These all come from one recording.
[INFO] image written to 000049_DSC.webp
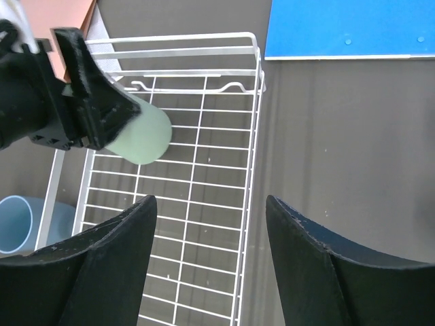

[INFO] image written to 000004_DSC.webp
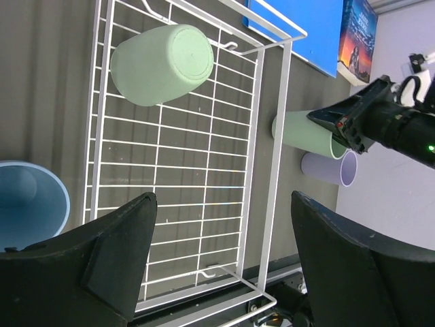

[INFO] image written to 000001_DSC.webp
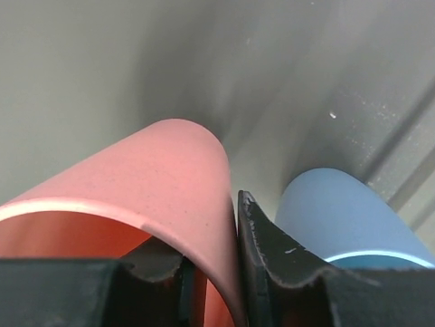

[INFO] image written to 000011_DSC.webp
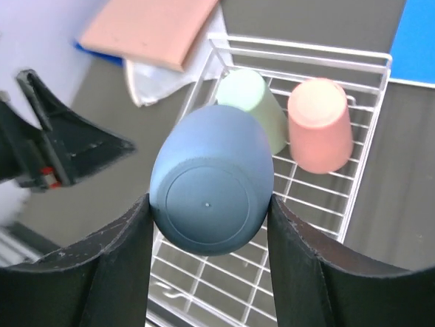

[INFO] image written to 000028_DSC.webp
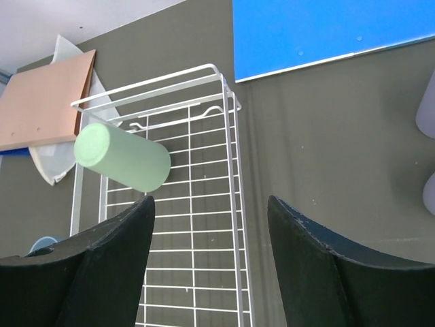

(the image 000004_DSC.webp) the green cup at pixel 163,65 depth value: 23.5 centimeters
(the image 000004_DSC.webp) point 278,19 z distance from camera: 51.1 centimeters
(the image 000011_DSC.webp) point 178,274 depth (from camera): 47.9 centimeters
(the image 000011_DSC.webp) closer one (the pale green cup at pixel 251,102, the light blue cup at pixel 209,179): the light blue cup
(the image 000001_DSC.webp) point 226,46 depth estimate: 20.3 centimeters
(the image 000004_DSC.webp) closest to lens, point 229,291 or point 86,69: point 86,69
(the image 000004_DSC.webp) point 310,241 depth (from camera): 11.2 centimeters
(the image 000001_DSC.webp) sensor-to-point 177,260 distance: 8.0 centimeters
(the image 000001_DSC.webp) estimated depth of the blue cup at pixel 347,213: 15.3 centimeters
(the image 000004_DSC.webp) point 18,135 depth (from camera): 28.5 centimeters
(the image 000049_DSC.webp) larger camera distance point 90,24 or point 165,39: point 90,24
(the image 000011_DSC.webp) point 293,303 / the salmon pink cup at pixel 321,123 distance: 23.6 centimeters
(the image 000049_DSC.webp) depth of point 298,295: 9.3 centimeters
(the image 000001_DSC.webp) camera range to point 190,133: 18.6 centimeters
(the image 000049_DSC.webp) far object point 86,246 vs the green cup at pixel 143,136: the green cup at pixel 143,136
